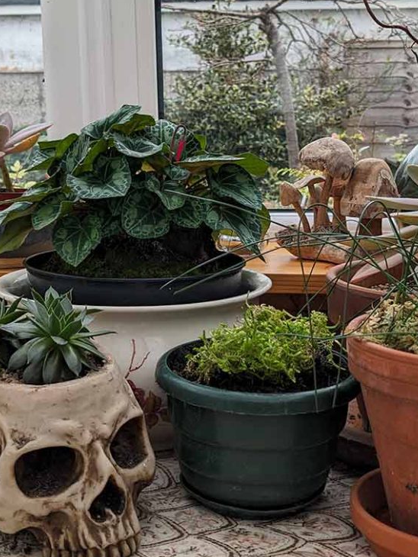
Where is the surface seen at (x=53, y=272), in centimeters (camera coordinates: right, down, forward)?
(-22, -1, 110)

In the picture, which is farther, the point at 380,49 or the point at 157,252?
the point at 380,49

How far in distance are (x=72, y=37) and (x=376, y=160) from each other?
65 cm

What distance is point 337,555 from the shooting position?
0.84m

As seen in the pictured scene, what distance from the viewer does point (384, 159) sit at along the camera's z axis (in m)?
1.54

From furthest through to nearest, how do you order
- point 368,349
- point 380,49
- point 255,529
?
point 380,49
point 255,529
point 368,349

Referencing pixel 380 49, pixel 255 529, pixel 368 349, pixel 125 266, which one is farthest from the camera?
pixel 380 49

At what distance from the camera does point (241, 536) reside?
2.90 ft

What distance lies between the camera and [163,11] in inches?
60.2

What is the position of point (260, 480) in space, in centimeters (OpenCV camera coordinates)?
(6, 23, 88)

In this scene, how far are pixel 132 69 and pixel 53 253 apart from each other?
502 mm

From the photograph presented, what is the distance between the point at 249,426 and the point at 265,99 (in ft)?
2.84

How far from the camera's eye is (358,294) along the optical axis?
948 mm

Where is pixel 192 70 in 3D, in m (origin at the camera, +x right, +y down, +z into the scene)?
(-0.03, -0.42, 1.55)

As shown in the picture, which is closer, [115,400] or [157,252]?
[115,400]

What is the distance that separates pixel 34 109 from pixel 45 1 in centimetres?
22

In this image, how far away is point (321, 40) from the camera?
1.51m

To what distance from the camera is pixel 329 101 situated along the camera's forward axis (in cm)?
153

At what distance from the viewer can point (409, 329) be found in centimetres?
77

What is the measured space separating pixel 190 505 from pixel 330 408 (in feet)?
0.76

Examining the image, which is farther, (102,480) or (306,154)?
(306,154)

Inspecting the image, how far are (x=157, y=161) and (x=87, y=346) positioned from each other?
322mm

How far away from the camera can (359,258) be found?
848 mm
